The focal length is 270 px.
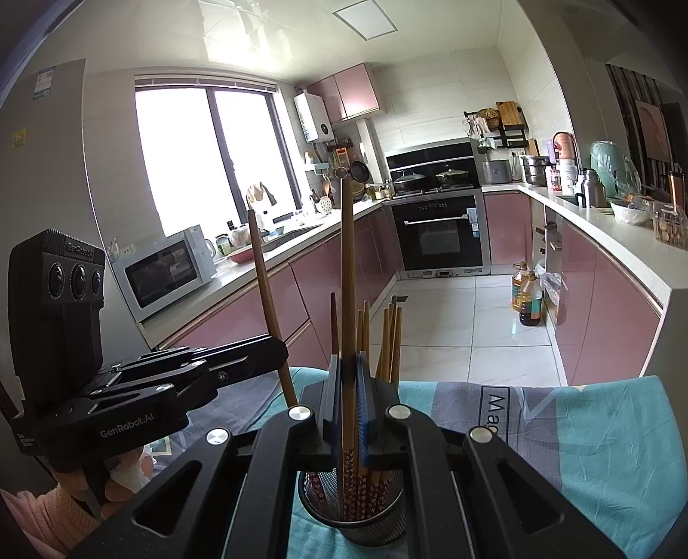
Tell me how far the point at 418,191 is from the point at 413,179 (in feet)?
0.415

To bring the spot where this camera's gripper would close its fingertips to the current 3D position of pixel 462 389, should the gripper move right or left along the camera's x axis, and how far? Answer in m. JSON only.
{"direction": "right", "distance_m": 0.140}

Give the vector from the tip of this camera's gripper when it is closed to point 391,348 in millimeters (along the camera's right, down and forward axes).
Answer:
(30, 0, 53)

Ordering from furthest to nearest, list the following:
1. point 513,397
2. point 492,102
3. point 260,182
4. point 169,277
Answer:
point 492,102
point 260,182
point 169,277
point 513,397

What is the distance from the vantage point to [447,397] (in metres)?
0.286

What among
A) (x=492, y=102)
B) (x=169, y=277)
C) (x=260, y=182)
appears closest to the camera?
(x=169, y=277)

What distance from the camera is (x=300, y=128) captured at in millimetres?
2001

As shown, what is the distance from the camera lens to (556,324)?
3.409 ft

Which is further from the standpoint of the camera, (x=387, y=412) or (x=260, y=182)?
(x=260, y=182)

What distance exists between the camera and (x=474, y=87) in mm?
1627

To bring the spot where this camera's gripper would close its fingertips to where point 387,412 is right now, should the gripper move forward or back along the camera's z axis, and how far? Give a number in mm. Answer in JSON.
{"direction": "back", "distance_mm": 51}

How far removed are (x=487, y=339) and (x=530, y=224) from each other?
0.920 metres

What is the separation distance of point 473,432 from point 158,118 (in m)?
1.847

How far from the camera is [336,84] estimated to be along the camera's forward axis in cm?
192.8

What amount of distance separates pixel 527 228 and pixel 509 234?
0.579 feet

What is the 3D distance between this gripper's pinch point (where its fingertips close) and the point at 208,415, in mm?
367

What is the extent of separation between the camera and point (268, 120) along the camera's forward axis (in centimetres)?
185.2

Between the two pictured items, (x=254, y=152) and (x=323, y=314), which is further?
(x=254, y=152)

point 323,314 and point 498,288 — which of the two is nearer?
point 323,314

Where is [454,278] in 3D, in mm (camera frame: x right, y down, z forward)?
(940, -168, 2166)

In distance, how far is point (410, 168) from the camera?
2.159 metres

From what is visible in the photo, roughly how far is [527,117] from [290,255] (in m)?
2.304

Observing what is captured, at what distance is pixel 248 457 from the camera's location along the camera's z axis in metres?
0.064

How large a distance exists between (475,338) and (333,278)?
89.9cm

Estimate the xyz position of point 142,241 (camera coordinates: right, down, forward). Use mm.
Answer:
(-967, -269, 954)

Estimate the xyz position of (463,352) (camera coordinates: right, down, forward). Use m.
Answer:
(0.646, 0.304, 1.338)

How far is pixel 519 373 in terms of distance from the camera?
1054 millimetres
